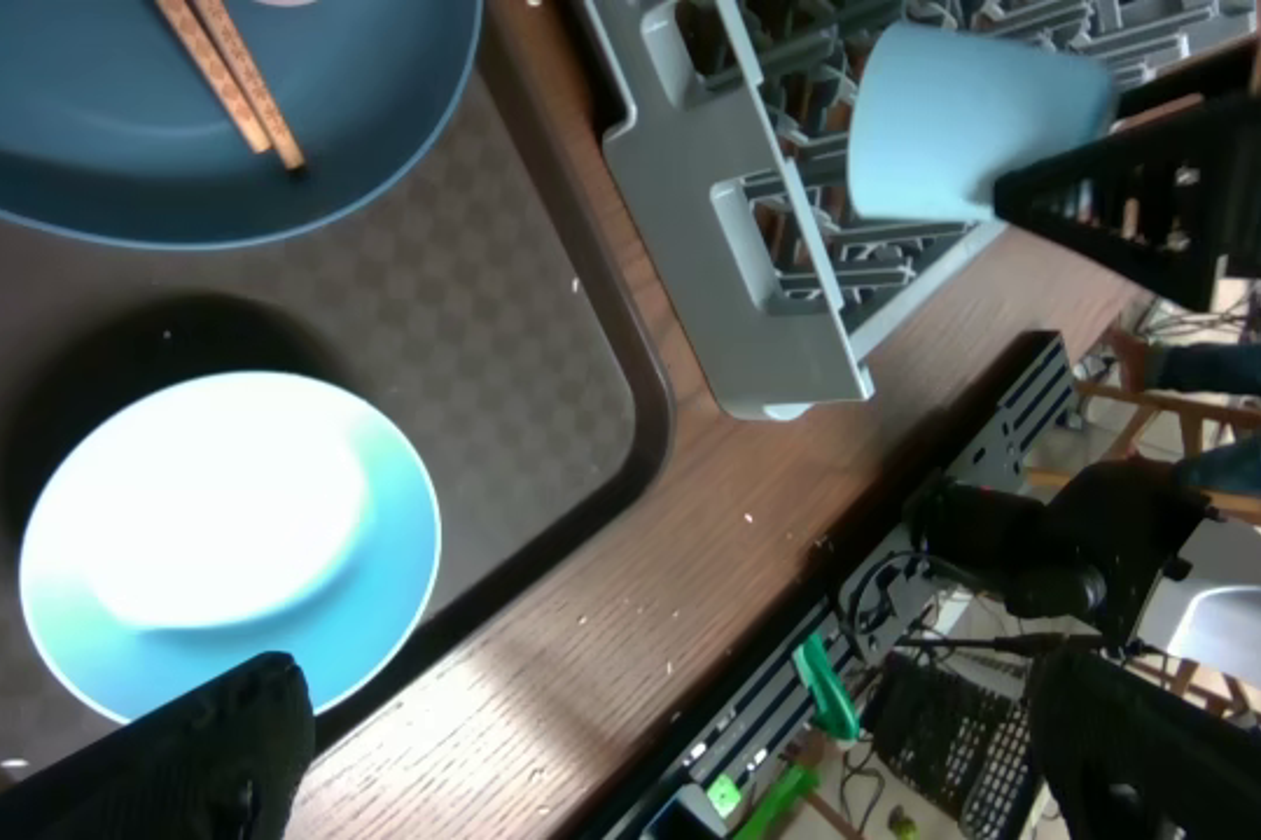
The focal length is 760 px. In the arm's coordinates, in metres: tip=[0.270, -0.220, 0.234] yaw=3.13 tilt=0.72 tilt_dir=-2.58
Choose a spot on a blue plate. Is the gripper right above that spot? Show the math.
Blue plate: pixel (75, 131)
Where the gripper would land: (290, 461)
Offset right in the picture ~ -0.059 m
Offset up in the picture ~ 0.111 m
Picture right, in the arm's axes = (cos(yaw), sin(yaw)) = (cos(3.13), sin(3.13)) = (-1.000, 0.012)
Picture up, in the arm's axes = (-sin(yaw), cos(yaw)) = (-0.012, -1.000)
Move = offset right * picture right + offset up * picture up = -0.059 * (-1.000, 0.012) + 0.111 * (-0.012, -1.000) = (0.058, -0.112) m
Goal = tip + move = (0.270, -0.220) + (0.058, -0.112) = (0.328, -0.332) m
Distance to move = sqrt(0.058**2 + (-0.112)**2) = 0.126 m
Lined up (within 0.02 m)? 0.126 >= 0.02, so no
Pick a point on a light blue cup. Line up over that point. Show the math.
Light blue cup: pixel (230, 544)
Where the gripper would land: (290, 461)
Offset right in the picture ~ -0.021 m
Offset up in the picture ~ -0.029 m
Picture right, in the arm's axes = (cos(yaw), sin(yaw)) = (cos(3.13), sin(3.13)) = (-1.000, 0.012)
Picture up, in the arm's axes = (-sin(yaw), cos(yaw)) = (-0.012, -1.000)
Move = offset right * picture right + offset up * picture up = -0.021 * (-1.000, 0.012) + (-0.029) * (-0.012, -1.000) = (0.021, 0.029) m
Goal = tip + move = (0.270, -0.220) + (0.021, 0.029) = (0.291, -0.191) m
Distance to move = sqrt(0.021**2 + 0.029**2) = 0.036 m
Lined up before the move (within 0.02 m)? 0.036 >= 0.02, so no
